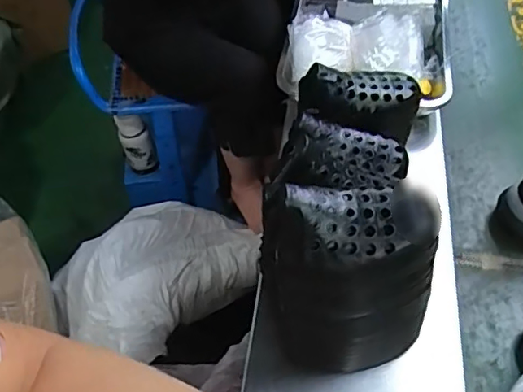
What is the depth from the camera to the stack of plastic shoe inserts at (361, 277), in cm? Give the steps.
Opposite edges: (351, 189), (351, 372)
Real size parallel to the image plane ≈ 18.3 cm
Size in pixels = 372 - 189 = 183 px
Focal length ≈ 530 px
Distance from the camera = focal length * real size / size in pixels = 530 * 18.3 / 183 = 53.0 cm
